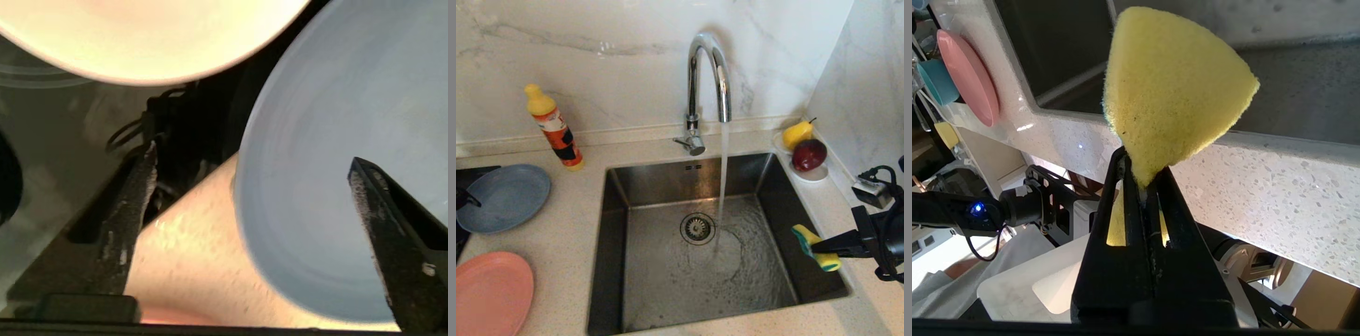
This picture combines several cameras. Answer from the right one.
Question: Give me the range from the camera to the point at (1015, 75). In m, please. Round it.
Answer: 0.48 metres

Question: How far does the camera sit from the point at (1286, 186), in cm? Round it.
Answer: 23 centimetres

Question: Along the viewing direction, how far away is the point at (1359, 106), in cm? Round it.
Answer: 23 centimetres

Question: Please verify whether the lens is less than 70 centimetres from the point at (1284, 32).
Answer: yes

